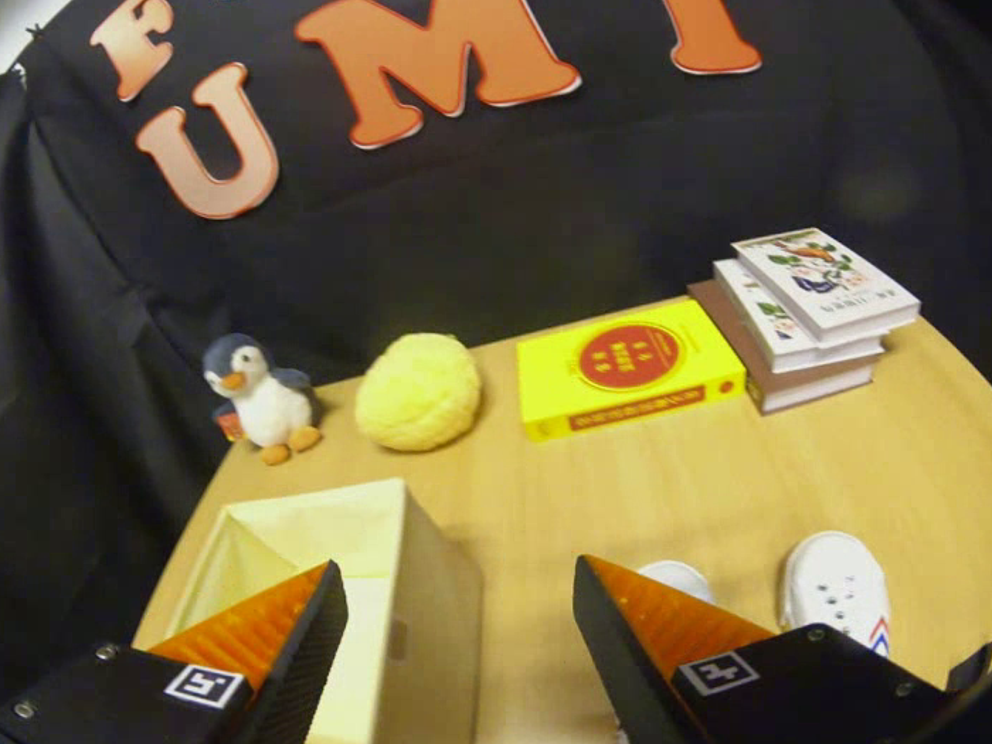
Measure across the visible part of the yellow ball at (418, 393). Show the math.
Real span ≈ 15.2 cm
Edge pixels: (356, 393), (482, 393)
Span in pixels = 482 − 356 = 126 px
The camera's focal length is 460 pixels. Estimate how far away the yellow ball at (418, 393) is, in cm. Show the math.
Depth = focal length × real span / span in pixels = 460 × 15.2 / 126 = 55.5 cm
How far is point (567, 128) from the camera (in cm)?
58.3
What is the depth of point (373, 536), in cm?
35.6
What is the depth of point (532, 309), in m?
0.789
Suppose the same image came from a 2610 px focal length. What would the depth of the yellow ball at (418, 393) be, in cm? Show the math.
Depth = focal length × real span / span in pixels = 2610 × 15.2 / 126 = 314.9 cm
